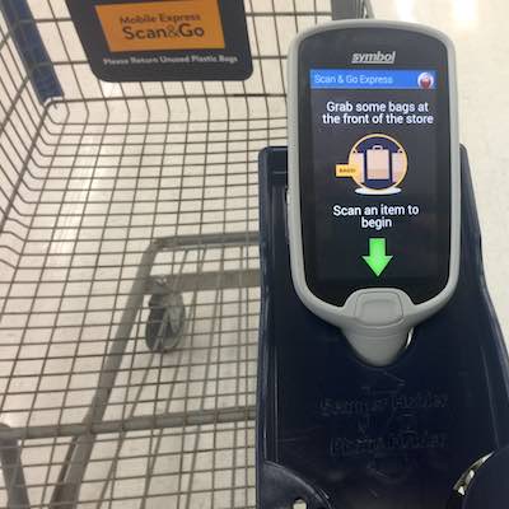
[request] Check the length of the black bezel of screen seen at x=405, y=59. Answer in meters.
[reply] 0.101 meters
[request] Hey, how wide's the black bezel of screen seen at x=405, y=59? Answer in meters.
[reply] 0.058 meters
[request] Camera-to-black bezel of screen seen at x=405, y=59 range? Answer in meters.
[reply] 0.381 meters
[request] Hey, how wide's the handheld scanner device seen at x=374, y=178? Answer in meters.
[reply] 0.066 meters
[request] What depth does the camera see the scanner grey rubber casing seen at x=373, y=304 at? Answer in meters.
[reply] 0.366 meters
